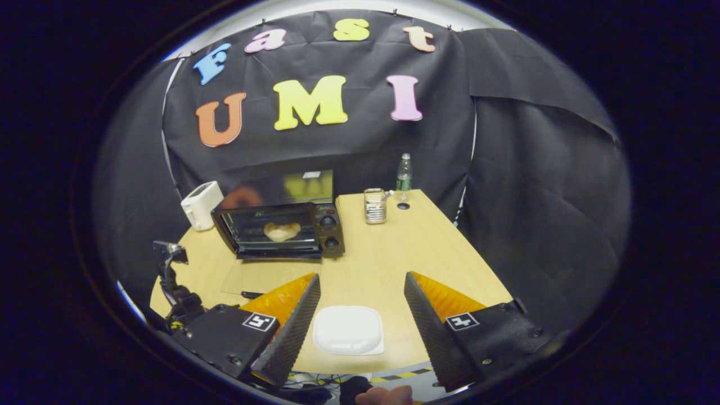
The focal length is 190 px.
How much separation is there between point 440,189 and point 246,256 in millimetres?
1099

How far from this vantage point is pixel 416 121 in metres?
0.84

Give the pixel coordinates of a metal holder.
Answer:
[374, 206]

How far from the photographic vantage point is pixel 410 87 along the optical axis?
74.0cm

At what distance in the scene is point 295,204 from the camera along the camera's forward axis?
39.7 centimetres

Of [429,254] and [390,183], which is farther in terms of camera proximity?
[390,183]

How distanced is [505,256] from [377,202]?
849 mm

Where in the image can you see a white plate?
(347, 330)

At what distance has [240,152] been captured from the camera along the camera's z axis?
2.370 feet

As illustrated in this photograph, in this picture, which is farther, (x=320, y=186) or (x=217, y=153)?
(x=217, y=153)

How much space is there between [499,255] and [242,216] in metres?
1.28

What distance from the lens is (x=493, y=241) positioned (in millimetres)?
860

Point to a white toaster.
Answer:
[201, 205]

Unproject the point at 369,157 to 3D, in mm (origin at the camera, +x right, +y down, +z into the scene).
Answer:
(44, -283, 906)

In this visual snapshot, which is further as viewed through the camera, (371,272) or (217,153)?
(217,153)

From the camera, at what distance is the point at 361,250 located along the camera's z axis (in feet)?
1.72

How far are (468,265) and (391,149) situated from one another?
2.391 ft

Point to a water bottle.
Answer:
(404,175)

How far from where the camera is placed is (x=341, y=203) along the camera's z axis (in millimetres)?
797

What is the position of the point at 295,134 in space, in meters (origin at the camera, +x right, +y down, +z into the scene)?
(-0.322, -0.396, 0.782)

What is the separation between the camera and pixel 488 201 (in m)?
0.89
